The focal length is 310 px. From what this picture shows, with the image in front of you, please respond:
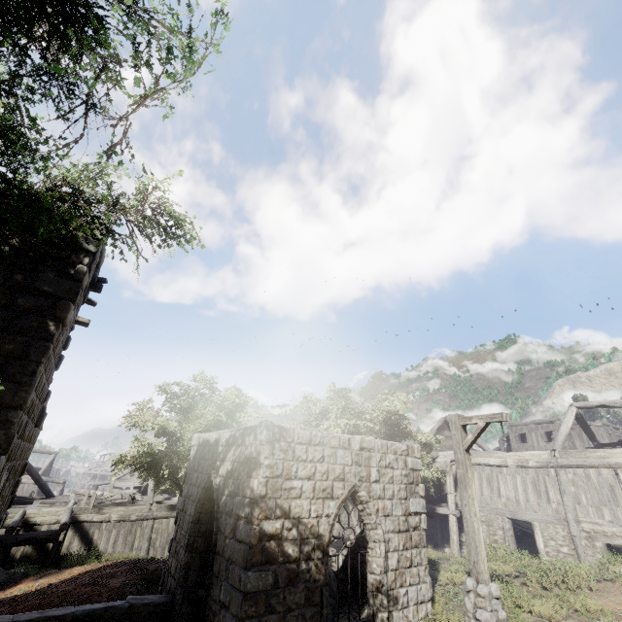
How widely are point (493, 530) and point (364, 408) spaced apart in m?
9.24

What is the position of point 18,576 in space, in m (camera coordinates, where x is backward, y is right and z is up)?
(-13.19, -12.38, -11.27)

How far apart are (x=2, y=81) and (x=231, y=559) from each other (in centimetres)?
891

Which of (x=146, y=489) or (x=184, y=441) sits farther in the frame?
(x=146, y=489)

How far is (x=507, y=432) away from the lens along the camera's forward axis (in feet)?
111

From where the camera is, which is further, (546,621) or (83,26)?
(546,621)

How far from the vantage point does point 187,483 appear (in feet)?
36.8

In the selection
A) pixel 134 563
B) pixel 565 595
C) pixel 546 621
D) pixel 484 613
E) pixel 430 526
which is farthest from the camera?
pixel 430 526

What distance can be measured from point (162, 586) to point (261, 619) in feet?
19.4

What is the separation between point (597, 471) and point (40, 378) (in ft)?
70.8

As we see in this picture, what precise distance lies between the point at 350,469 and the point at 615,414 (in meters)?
107

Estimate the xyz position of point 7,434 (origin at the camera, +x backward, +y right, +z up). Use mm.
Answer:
(-5137, -5016, -2047)

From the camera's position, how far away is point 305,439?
837 cm

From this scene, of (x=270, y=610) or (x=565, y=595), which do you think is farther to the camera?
(x=565, y=595)

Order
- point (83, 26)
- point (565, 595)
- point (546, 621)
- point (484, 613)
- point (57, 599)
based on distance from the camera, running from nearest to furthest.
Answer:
point (83, 26) < point (484, 613) < point (546, 621) < point (565, 595) < point (57, 599)

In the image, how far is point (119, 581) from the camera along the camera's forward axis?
11.9 m

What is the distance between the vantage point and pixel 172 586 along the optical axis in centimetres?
946

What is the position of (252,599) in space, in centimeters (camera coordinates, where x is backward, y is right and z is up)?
(-639, -121, -592)

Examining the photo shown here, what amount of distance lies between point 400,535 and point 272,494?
14.9 ft

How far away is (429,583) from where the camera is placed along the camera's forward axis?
9.06m

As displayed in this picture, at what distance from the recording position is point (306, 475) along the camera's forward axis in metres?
8.02

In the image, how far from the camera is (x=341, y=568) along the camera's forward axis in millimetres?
11320

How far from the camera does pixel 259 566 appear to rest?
21.9 ft
